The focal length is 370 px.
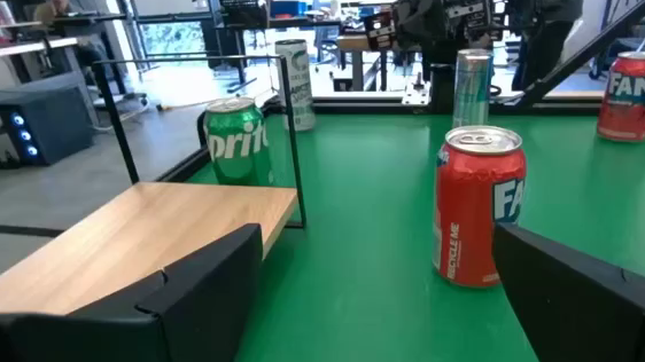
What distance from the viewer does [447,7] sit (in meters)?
0.581

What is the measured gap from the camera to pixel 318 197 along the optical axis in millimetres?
480

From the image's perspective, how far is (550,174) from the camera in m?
0.476

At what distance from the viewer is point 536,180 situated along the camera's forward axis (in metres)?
0.466

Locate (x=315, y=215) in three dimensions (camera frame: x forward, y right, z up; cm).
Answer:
(44.2, -0.8, -4.1)

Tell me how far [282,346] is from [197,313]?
23.8cm

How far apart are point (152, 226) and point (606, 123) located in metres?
0.656

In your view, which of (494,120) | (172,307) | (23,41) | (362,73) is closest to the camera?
(172,307)

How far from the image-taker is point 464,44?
60.0 cm

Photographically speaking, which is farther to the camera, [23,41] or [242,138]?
[23,41]

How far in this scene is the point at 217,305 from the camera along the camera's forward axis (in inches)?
3.14

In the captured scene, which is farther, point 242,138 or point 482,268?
point 242,138

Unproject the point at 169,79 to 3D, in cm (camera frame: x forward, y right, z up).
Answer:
(439.6, -177.4, 118.2)

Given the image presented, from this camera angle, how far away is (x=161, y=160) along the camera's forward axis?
2794 millimetres

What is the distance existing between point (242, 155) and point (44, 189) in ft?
9.014

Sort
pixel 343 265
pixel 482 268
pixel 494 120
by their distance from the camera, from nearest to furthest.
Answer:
pixel 482 268
pixel 343 265
pixel 494 120

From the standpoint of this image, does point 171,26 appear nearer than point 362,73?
No

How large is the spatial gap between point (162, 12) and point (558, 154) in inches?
173.29

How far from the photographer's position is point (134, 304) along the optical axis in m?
0.063

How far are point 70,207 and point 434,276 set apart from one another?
250.1 cm

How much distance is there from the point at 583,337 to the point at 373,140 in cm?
57.7

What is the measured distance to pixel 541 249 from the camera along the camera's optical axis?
0.271 feet

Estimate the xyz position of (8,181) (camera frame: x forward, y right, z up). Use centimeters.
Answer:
(272.0, -220.4, -0.3)
